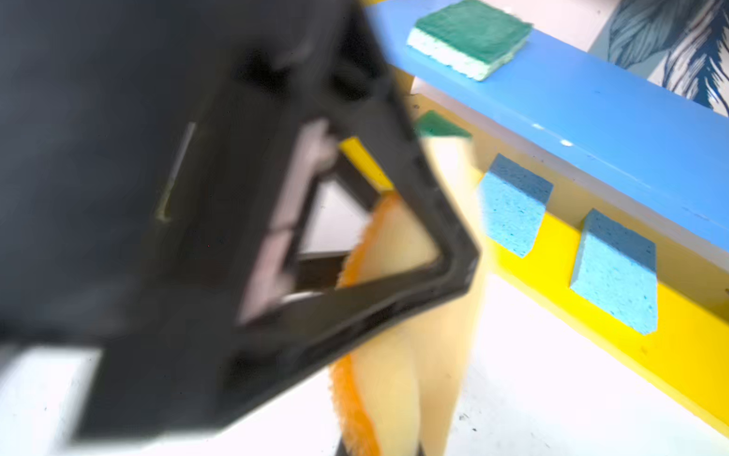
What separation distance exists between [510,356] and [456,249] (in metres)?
0.23

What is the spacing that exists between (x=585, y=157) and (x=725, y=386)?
250 millimetres

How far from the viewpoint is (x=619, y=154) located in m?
0.21

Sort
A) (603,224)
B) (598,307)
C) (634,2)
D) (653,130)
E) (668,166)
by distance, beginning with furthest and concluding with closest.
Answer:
(634,2)
(603,224)
(598,307)
(653,130)
(668,166)

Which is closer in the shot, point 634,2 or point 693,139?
point 693,139

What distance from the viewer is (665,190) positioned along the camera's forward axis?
0.643 ft

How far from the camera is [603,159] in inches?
8.10

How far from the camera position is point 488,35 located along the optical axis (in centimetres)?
25.6

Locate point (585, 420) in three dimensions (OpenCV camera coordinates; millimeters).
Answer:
(176, 143, 246)

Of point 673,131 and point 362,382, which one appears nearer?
point 362,382

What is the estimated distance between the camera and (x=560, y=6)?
1.384ft

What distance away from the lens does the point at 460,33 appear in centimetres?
24.7

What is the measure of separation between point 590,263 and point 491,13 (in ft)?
0.82

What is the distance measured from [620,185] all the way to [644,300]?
0.524ft

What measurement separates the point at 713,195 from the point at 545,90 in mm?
133

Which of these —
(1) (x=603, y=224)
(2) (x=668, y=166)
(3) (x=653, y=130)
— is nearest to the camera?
(2) (x=668, y=166)

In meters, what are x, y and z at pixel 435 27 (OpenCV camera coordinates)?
(0.057, -0.149, 0.246)

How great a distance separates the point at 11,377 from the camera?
0.21 meters

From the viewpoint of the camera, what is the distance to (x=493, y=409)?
24.1 cm

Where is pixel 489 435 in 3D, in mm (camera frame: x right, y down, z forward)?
(92, 142, 230)

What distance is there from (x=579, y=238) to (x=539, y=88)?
179mm

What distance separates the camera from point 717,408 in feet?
0.84

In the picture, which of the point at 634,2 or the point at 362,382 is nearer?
the point at 362,382
